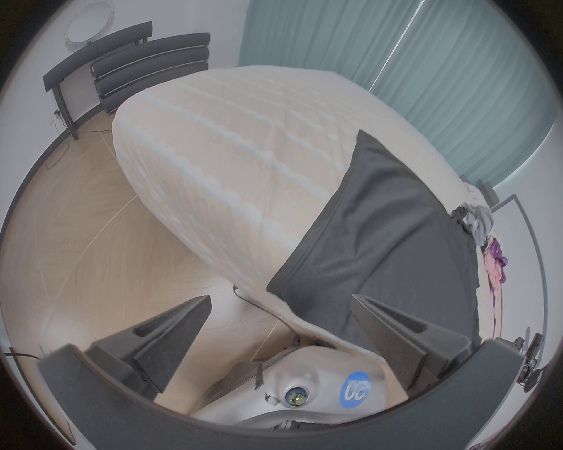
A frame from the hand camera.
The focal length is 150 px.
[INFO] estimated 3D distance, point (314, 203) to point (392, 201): 152 millimeters
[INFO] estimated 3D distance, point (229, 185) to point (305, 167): 103 millimeters
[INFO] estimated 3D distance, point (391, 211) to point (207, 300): 260 millimeters
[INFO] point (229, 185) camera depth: 163 millimeters
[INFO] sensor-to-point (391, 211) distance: 205 millimeters
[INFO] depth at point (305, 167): 198 millimeters
